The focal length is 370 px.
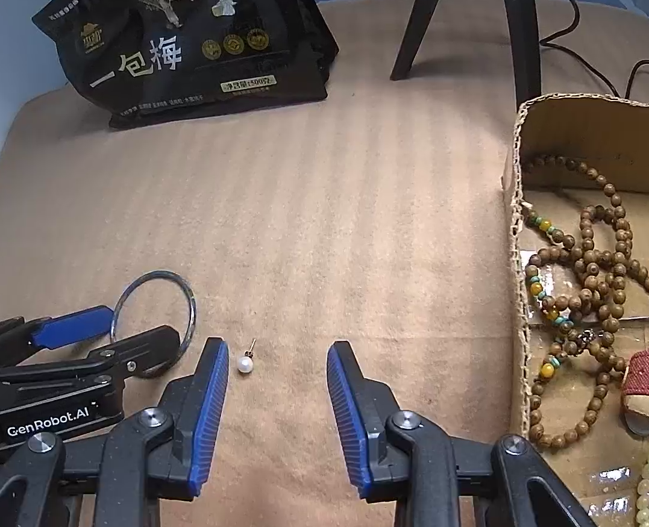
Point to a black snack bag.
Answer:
(183,25)

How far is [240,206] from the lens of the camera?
0.234 meters

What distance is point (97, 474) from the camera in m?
0.057

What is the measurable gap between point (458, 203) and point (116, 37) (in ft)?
0.969

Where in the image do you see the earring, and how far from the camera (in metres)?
[246,363], 0.184 metres

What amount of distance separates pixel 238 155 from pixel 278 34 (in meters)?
0.093

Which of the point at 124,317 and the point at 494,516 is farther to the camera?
the point at 124,317

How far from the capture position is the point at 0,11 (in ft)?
1.053

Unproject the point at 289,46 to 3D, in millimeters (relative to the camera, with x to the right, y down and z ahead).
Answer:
(-20, -149, 224)

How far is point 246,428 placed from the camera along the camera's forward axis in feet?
0.568

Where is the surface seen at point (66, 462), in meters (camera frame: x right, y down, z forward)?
(-0.052, 0.043, 0.056)

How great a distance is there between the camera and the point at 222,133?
0.270m

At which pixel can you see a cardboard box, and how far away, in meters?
(517, 254), 0.114 meters

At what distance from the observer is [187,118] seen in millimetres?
292

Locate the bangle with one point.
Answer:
(155,308)

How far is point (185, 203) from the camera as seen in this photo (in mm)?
248

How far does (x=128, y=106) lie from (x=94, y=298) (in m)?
0.191

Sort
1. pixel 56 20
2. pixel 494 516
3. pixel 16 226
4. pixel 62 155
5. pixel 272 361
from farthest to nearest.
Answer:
pixel 62 155 → pixel 16 226 → pixel 56 20 → pixel 272 361 → pixel 494 516

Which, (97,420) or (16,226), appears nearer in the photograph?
(97,420)

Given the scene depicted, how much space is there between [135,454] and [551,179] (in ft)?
0.707

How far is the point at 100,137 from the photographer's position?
1.059 ft
